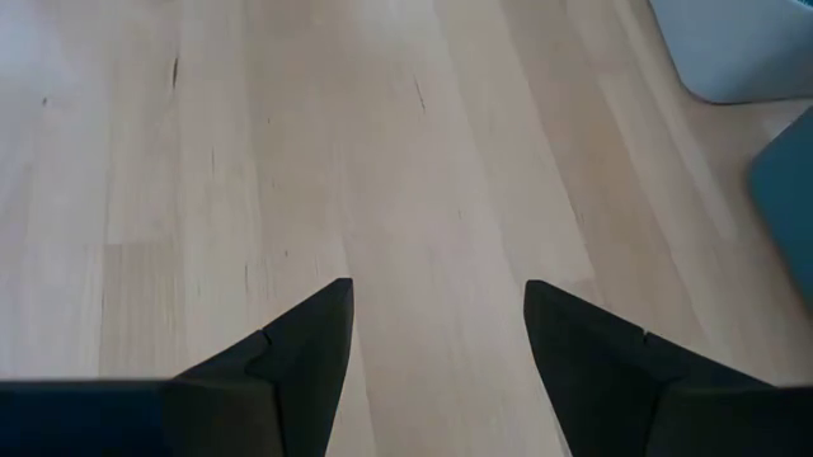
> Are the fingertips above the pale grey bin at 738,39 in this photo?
No.
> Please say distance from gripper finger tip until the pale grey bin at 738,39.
25.1cm.
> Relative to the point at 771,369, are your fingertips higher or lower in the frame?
Higher.
